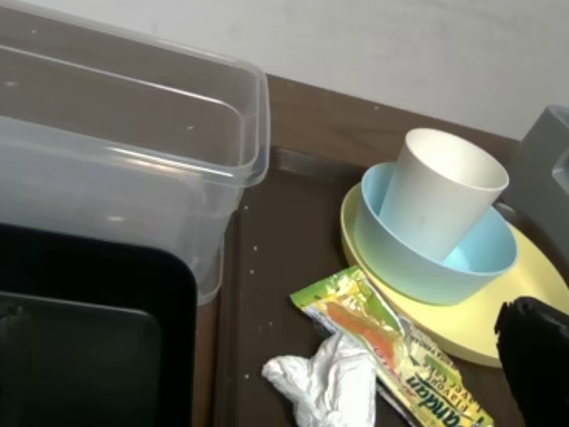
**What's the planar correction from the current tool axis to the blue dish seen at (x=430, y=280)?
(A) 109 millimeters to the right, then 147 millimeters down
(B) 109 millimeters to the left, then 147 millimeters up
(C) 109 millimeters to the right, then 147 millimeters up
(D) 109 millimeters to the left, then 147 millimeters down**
(A)

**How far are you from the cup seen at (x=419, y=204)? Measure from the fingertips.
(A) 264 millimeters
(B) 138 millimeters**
(A)

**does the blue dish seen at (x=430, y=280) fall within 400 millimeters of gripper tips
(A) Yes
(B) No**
(A)

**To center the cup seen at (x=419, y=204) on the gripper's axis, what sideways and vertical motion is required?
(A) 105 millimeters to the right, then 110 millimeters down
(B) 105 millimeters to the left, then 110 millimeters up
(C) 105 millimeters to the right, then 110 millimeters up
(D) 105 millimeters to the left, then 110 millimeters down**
(A)

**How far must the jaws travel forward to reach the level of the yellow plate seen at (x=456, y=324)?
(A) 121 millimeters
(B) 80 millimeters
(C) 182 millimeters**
(C)

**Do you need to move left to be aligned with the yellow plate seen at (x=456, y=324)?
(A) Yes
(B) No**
(B)

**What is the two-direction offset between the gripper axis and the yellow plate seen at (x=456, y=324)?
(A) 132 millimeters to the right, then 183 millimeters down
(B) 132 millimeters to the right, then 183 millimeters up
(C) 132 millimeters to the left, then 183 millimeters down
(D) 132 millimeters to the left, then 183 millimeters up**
(A)

